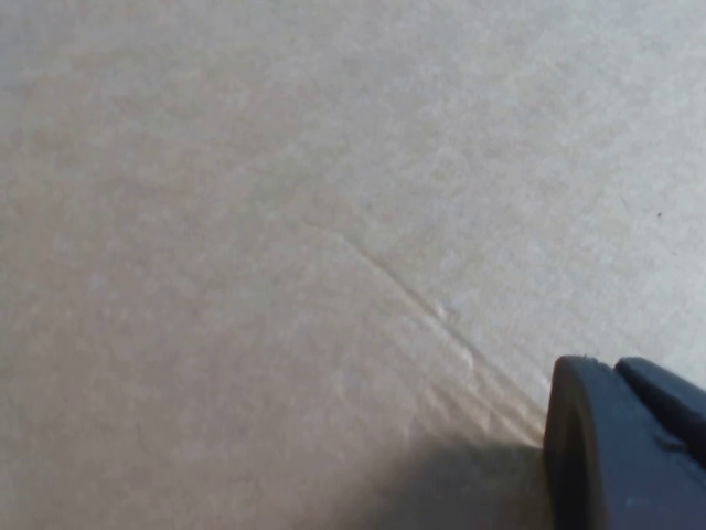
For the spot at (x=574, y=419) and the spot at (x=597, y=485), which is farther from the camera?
The spot at (x=574, y=419)

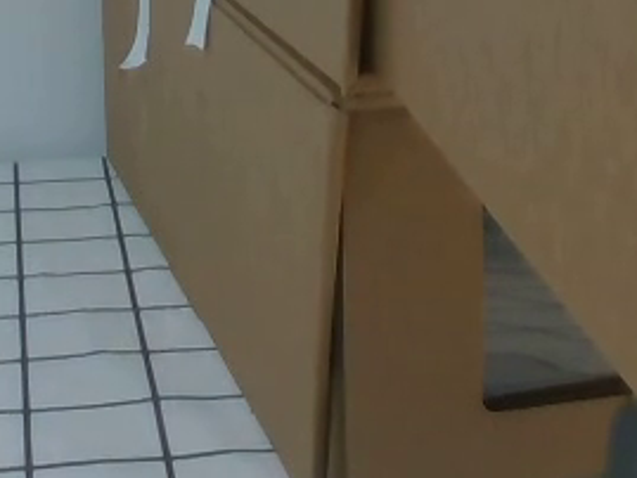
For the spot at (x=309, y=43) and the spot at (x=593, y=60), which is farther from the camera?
The spot at (x=309, y=43)

